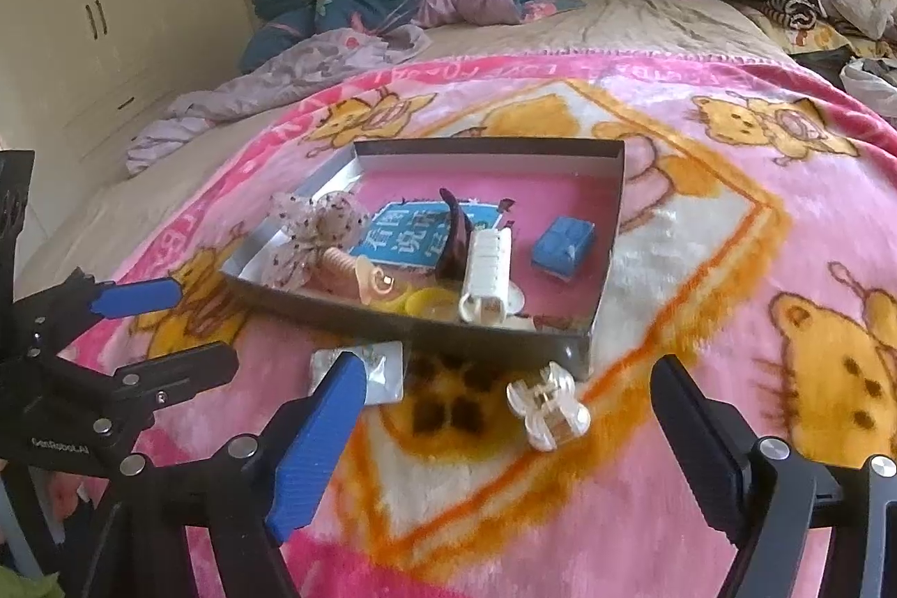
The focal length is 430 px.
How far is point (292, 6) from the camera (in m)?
1.163
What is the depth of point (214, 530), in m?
0.047
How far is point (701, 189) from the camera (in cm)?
36.0
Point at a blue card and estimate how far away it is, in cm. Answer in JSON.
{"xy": [405, 235], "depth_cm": 36.1}
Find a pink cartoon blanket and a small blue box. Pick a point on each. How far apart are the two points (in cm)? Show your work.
Pink cartoon blanket: pixel (792, 251), depth ~ 28.1 cm
Small blue box: pixel (564, 245), depth ~ 28.3 cm
Difference across the image ~ 18.4 cm
Depth difference = 28.3 - 28.1 = 0.2 cm
Distance = sqrt(difference across the image**2 + depth difference**2) = sqrt(18.4**2 + 0.2**2) = 18.4 cm
